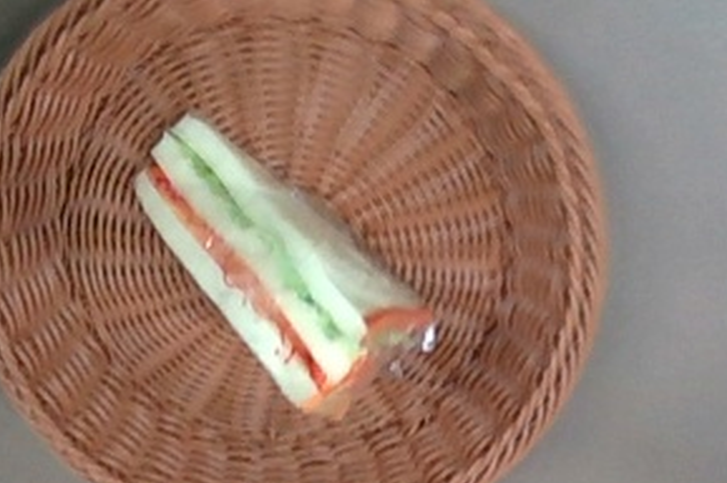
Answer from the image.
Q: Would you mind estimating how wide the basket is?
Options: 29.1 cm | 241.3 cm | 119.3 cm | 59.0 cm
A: 29.1 cm
